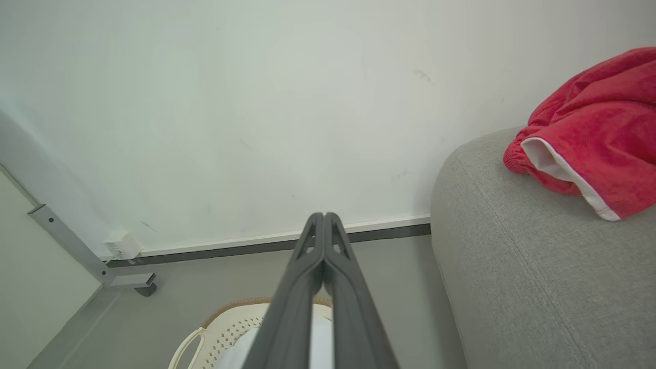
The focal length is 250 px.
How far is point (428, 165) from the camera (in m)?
0.608
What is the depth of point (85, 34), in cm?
51.6
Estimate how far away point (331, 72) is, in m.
0.511
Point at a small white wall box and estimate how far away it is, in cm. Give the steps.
Pixel: (124, 247)
Edge pixels: (112, 255), (134, 239)
Span in the image = sqrt((134 - 112)**2 + (255 - 239)**2) = 27 px
True span ~ 10.2 cm
Distance = focal length * true span / span in the image = 250 * 10.2 / 27 = 94.4 cm
